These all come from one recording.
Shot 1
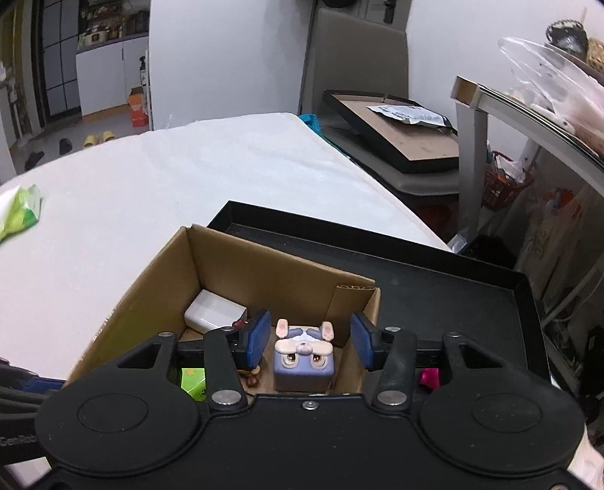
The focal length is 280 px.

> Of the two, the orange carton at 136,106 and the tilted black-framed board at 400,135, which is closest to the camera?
The tilted black-framed board.
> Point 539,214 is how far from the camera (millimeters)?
489 millimetres.
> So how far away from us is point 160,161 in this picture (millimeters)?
Roughly 471 millimetres.
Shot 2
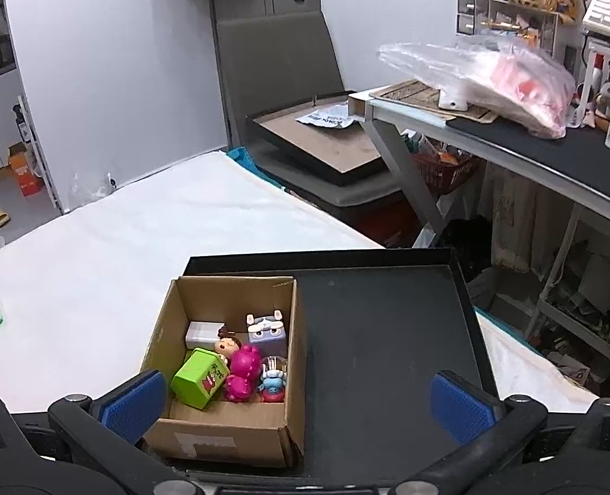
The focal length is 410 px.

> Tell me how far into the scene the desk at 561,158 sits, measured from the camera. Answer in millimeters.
Roughly 443 millimetres.
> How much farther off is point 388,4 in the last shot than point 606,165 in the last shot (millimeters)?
The gap is 561 millimetres.
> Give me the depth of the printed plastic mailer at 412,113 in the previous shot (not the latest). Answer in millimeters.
Close to 716 millimetres.
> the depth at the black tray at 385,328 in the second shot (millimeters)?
About 538 millimetres from the camera.
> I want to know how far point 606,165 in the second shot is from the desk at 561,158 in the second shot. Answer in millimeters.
roughly 76 millimetres
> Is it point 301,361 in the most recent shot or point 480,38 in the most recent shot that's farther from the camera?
The more distant is point 480,38 in the most recent shot.
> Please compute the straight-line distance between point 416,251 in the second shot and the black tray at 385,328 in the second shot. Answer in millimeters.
roughly 142 millimetres
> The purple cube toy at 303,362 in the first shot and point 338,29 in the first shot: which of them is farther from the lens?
I'd go with point 338,29 in the first shot.
